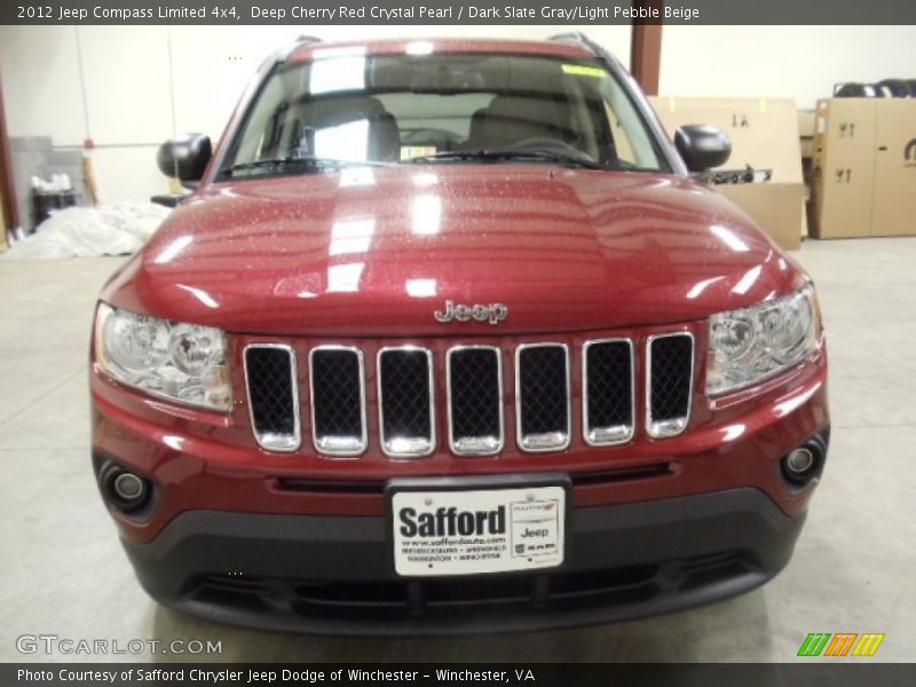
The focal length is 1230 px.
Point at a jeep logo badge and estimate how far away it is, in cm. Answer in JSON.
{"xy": [472, 313], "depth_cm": 227.4}
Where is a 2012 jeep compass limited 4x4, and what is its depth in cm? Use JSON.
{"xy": [452, 356], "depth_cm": 229.0}
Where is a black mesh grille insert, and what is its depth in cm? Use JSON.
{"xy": [475, 395], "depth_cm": 231.4}
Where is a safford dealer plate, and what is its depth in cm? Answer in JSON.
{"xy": [478, 530], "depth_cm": 231.2}
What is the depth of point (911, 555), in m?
3.261
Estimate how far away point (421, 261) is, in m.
2.384
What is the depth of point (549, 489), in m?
2.291
